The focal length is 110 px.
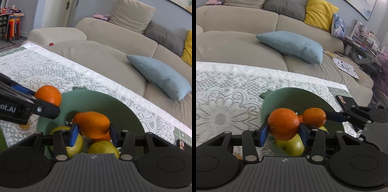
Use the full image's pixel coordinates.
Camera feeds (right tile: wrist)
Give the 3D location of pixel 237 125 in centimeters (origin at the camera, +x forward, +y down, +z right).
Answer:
(23.8, 7.0, -12.8)

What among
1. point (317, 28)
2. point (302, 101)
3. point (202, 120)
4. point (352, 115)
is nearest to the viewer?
point (352, 115)

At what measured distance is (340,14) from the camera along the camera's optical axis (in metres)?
1.191

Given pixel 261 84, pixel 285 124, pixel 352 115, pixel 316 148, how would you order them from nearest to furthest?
pixel 316 148 → pixel 285 124 → pixel 352 115 → pixel 261 84

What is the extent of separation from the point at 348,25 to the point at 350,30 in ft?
0.289

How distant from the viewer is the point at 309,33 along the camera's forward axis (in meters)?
1.141

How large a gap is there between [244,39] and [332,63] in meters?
0.742

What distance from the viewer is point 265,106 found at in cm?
22.4

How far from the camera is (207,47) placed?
1.479 ft

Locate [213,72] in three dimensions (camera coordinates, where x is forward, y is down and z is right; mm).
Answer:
(342, -92, -289)

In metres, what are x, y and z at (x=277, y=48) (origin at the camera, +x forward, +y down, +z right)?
(0.679, -0.302, -0.088)

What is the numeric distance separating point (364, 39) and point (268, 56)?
5.461ft

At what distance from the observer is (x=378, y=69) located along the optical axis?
1309 millimetres

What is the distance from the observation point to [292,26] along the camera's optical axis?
1.052 metres

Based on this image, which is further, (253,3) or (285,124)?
(253,3)

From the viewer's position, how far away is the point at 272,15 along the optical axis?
935 millimetres

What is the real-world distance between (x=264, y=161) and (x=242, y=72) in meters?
0.410

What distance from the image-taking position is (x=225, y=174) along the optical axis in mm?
40

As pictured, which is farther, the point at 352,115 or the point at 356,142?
the point at 352,115

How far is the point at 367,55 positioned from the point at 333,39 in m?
0.483

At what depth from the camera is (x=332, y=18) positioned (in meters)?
1.126

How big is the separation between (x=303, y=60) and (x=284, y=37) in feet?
0.642

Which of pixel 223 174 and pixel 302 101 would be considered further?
pixel 302 101
